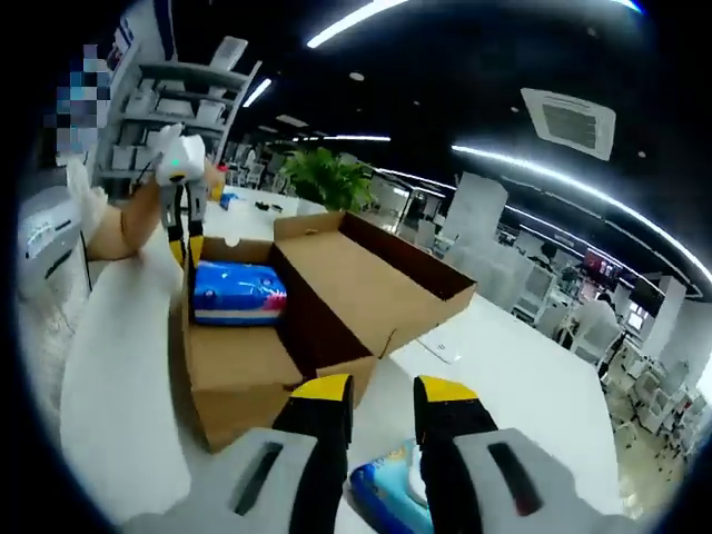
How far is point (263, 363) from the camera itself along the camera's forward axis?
0.799 feet

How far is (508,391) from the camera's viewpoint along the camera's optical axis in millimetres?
339

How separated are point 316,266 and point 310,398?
0.26 m

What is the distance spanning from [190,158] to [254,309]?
225 millimetres

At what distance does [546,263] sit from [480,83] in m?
2.07

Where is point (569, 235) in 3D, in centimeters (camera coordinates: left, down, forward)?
(-402.1, -75.7, 357.1)

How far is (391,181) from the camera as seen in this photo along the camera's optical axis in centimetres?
481.7

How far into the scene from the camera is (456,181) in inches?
184.65

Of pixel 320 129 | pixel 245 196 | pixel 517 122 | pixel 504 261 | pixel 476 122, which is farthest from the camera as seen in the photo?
pixel 320 129

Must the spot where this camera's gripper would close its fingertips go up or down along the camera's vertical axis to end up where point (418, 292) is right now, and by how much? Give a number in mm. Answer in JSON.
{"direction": "up", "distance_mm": 29}

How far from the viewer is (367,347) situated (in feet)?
0.67

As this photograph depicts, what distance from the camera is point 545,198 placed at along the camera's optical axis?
3609 mm

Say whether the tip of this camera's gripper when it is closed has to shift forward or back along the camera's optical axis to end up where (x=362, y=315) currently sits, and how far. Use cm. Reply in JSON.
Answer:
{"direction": "forward", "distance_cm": 11.8}

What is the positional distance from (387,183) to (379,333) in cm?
499.5

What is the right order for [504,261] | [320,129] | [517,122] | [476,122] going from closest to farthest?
1. [504,261]
2. [517,122]
3. [476,122]
4. [320,129]

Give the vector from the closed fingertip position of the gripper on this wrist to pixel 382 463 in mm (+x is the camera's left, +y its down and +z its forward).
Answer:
(6, 87, 3)

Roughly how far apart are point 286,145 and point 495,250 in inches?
205.60

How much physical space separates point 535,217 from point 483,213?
3.976 feet

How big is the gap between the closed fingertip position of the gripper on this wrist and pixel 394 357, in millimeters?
241

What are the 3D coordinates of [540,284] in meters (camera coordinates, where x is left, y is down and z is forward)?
(-1.628, 0.123, 1.891)

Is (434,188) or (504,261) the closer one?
(504,261)

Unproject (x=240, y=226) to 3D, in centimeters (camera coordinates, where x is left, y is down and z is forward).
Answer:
(45.2, -15.3, 68.6)

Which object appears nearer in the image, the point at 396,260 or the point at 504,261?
the point at 396,260

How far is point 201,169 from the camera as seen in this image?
23.2cm

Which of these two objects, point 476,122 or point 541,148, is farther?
point 476,122

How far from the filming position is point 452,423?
65 millimetres

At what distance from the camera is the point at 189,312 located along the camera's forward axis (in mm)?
233
